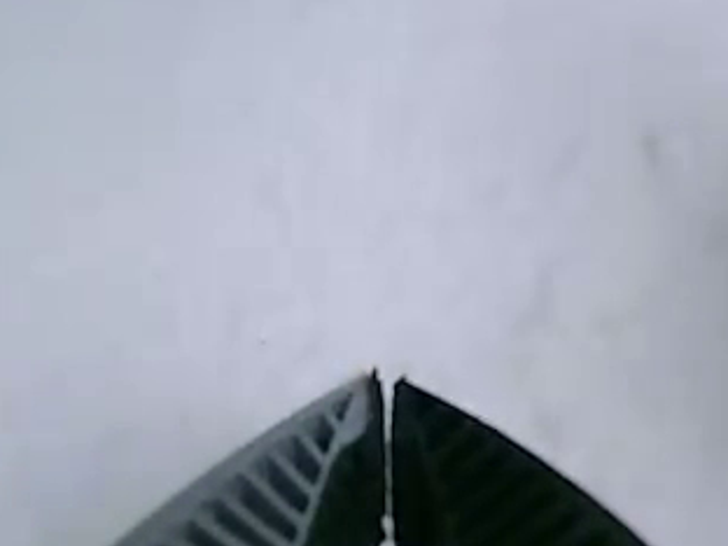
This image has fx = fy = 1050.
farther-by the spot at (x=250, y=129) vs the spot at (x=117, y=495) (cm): 4
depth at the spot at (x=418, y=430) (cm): 13
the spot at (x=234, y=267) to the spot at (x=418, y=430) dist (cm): 13
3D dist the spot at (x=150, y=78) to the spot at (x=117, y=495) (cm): 12
